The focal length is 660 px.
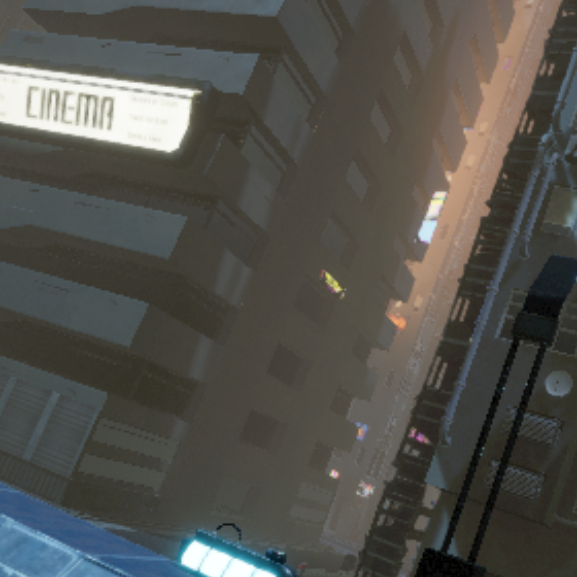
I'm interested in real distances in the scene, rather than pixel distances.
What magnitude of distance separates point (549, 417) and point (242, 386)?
14560 mm

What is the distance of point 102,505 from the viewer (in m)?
21.5

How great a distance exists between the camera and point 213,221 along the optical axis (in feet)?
79.9

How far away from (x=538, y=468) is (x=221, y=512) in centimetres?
1698

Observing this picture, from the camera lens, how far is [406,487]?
1657 cm

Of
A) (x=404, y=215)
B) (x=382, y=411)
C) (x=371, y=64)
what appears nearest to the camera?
(x=371, y=64)

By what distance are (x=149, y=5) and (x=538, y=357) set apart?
80.3 feet

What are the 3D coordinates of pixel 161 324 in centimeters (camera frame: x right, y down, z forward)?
(-381, 132, 2247)

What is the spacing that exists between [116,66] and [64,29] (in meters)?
5.45

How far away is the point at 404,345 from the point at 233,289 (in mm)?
25221

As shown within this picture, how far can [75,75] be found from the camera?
26584 millimetres

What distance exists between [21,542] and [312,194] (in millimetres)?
22477

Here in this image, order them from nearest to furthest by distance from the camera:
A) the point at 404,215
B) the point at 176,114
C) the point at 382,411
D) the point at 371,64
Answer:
the point at 176,114, the point at 371,64, the point at 404,215, the point at 382,411

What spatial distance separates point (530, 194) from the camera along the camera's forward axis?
16.1 metres

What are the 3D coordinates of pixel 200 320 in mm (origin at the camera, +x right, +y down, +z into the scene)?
(-2875, 1289, 24634)

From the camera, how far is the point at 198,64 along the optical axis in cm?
2524

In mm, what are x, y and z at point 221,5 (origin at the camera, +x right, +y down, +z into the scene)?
(-1915, -9488, 25933)

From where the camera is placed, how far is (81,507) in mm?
20926

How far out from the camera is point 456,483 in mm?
14541

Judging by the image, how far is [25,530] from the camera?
6.60m

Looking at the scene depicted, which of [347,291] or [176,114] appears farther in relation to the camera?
[347,291]

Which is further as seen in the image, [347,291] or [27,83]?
[347,291]

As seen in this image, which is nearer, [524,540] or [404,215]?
[524,540]
